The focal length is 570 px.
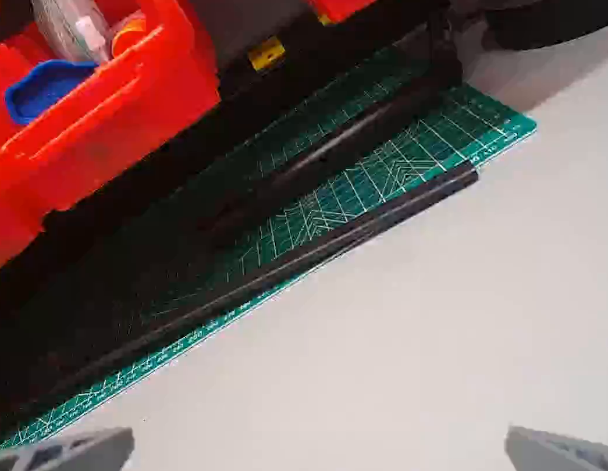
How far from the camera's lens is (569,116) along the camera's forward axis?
232mm

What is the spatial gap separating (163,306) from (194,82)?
143 mm

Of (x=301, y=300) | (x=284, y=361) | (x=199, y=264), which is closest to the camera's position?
(x=284, y=361)

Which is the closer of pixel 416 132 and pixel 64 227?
pixel 416 132

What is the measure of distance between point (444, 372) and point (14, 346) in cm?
36.5

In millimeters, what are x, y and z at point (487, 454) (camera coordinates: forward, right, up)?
(136, 47, -55)

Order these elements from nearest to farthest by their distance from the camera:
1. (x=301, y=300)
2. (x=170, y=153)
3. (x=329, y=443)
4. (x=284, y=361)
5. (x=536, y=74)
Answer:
1. (x=329, y=443)
2. (x=284, y=361)
3. (x=301, y=300)
4. (x=536, y=74)
5. (x=170, y=153)

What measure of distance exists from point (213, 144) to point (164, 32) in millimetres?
286

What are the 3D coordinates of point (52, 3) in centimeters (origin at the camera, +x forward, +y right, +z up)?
(25.0, -11.3, 10.5)

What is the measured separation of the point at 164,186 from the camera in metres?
0.489

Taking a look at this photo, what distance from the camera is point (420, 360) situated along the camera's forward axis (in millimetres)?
173

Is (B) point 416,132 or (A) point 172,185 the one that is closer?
(B) point 416,132

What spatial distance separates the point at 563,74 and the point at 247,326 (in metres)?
0.189

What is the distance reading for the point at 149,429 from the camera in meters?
0.231

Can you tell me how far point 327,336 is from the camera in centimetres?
21.1

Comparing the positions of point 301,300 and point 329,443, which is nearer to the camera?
point 329,443

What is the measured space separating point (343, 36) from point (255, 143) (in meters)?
0.108

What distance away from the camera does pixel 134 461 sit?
0.720ft

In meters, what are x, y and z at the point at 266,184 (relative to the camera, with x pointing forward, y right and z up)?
(0.322, -0.021, 0.030)

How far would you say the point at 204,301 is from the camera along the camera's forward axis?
27.1cm

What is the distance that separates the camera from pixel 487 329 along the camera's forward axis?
0.553 feet

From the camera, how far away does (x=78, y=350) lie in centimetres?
33.4

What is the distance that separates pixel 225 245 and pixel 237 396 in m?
0.127
